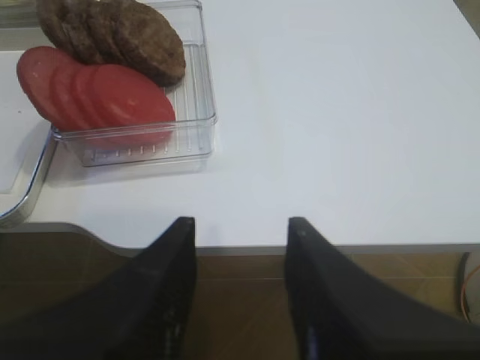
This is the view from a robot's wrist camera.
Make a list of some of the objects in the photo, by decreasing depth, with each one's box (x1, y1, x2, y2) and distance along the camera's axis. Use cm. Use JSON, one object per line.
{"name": "brown patty", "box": [114, 2, 186, 86], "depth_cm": 37.1}
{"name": "brown patty", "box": [87, 0, 133, 65], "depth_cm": 35.1}
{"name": "metal tray", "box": [0, 26, 56, 229], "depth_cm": 34.4}
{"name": "brown patty", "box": [62, 0, 105, 64], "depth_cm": 33.4}
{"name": "brown patty", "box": [36, 0, 76, 57], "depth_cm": 32.7}
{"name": "clear plastic tray", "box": [0, 0, 217, 166], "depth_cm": 32.4}
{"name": "red oval slice", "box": [89, 64, 175, 146], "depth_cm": 31.6}
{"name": "red oval slice", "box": [71, 65, 108, 129], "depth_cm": 30.2}
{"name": "red oval slice", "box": [16, 46, 76, 128], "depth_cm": 29.7}
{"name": "red oval slice", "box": [50, 64, 92, 131], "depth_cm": 29.5}

